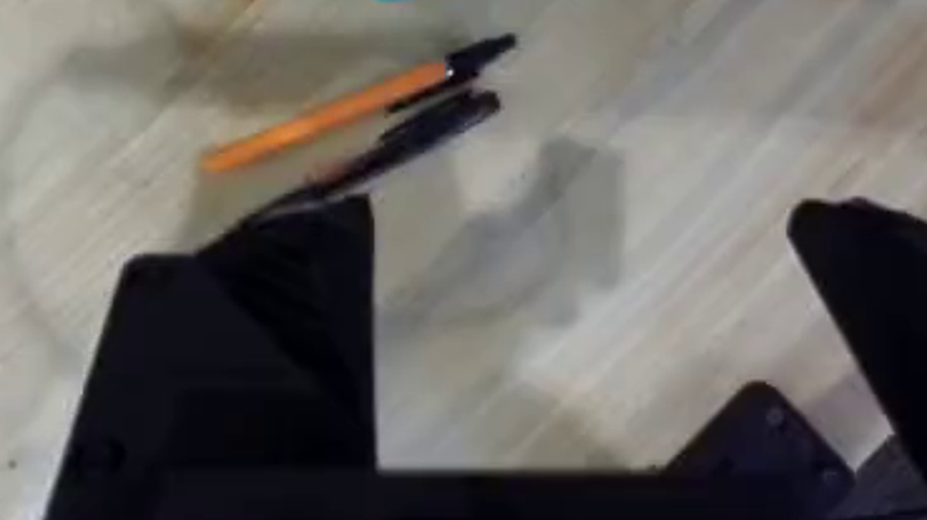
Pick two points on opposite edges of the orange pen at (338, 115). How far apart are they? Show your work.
True span ≈ 14.5 cm
Edges: (208, 168), (513, 46)
Apparent span = √((513 - 208)² + (168 - 46)²) = 328 px
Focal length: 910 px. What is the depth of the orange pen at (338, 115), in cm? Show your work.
Depth = focal length · true span / apparent span = 910 · 14.5 / 328 = 40.2 cm
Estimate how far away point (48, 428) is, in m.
0.395
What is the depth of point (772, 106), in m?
0.430
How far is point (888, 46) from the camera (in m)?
0.436
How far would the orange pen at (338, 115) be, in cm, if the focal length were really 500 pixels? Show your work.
Depth = focal length · true span / apparent span = 500 · 14.5 / 328 = 22.1 cm
